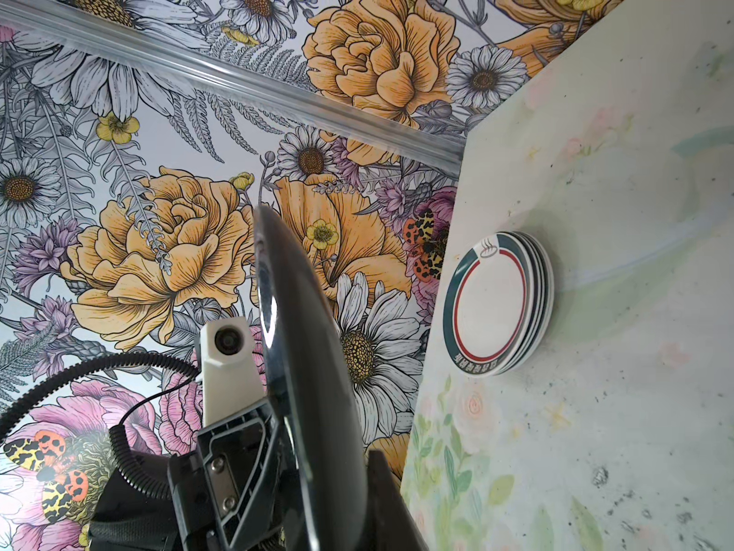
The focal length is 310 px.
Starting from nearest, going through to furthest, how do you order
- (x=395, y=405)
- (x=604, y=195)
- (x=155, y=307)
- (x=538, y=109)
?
(x=604, y=195), (x=538, y=109), (x=155, y=307), (x=395, y=405)

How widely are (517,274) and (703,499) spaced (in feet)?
0.739

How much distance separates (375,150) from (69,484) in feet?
2.744

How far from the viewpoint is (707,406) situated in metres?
0.217

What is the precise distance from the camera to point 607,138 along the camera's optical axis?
0.344 meters

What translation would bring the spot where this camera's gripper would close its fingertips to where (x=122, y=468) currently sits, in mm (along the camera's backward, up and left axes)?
(-121, -77, 175)

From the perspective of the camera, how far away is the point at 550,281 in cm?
34.2

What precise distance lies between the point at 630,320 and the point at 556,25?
355mm

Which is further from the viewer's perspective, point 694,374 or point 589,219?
point 589,219

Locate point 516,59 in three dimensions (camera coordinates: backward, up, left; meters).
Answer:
(-0.472, 0.290, -0.214)

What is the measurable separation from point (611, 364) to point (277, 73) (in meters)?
0.651

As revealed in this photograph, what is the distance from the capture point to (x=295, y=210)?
637 millimetres

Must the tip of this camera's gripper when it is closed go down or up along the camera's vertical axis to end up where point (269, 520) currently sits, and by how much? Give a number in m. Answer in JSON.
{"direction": "down", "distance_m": 0.066}

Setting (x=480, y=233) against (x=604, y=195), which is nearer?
(x=604, y=195)

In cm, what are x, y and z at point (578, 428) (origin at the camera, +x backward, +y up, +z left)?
(-29.5, -13.6, -20.0)

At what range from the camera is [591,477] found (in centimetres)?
27.2

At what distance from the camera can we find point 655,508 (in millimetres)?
227

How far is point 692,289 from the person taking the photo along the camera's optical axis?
24.3 cm

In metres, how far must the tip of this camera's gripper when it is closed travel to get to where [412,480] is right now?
0.574

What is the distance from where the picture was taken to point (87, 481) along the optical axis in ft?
1.695

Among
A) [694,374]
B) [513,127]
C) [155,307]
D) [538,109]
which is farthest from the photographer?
[155,307]

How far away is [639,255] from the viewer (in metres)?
0.284

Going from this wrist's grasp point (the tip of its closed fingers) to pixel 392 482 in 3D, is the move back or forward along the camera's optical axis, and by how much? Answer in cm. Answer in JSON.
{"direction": "back", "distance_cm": 2.0}

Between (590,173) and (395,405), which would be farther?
(395,405)

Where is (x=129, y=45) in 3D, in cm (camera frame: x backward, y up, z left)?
(-55.6, 38.5, 42.7)

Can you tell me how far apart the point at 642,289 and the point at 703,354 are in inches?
2.49

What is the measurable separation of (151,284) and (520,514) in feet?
2.159
